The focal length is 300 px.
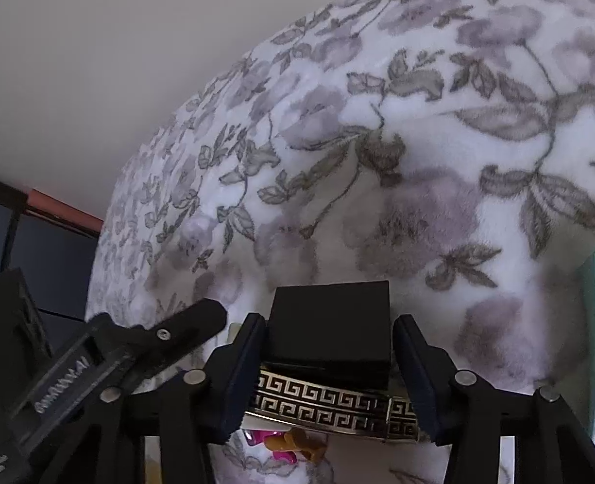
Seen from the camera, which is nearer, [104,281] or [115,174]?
[104,281]

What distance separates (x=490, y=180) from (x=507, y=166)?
1.1 cm

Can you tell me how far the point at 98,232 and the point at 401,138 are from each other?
164.3cm

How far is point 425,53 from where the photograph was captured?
0.522 ft

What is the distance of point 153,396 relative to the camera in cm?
7.1

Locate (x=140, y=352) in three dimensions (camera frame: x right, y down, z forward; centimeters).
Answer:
(-5.7, 3.9, 9.2)

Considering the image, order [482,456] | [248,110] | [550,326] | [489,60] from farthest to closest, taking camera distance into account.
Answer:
[248,110] > [489,60] > [550,326] > [482,456]

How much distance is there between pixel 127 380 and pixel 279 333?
0.210ft

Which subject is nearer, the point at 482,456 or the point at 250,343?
the point at 482,456

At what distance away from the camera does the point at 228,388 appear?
0.242 feet

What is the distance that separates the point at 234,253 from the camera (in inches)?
8.96

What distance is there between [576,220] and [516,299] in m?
0.045

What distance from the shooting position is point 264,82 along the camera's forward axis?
0.943 feet

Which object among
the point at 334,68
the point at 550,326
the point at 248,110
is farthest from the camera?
the point at 248,110

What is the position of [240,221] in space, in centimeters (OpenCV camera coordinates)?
(-4.5, -1.6, 23.2)

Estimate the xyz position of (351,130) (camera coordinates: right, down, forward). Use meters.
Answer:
(0.034, -0.071, 0.179)

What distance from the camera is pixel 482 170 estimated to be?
0.120 metres

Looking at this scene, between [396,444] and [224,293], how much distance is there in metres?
0.160

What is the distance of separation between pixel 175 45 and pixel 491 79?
448 mm

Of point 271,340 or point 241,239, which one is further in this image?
point 241,239

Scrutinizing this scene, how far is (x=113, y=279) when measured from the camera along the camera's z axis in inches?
18.46

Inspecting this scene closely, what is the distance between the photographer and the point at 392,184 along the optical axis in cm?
15.2

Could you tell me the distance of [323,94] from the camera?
21.5 centimetres
